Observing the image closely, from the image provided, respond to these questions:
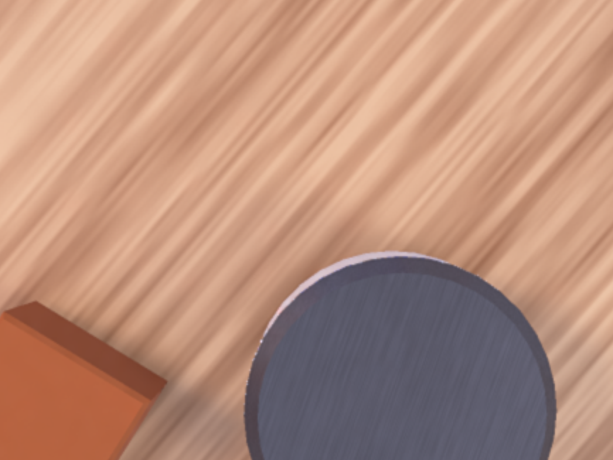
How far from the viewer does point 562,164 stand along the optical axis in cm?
22.8

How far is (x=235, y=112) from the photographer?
22.8cm

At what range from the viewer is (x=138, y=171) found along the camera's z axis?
229 mm

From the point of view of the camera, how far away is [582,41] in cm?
22.7

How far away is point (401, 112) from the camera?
0.747ft

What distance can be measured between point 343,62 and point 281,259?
6.3cm

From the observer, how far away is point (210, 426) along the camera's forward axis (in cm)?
23.1

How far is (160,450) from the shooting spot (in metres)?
0.231

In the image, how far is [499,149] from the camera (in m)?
0.228

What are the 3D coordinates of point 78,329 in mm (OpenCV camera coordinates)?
(-69, 30, 227)

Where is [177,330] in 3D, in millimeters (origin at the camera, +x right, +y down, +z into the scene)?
(-40, 31, 230)
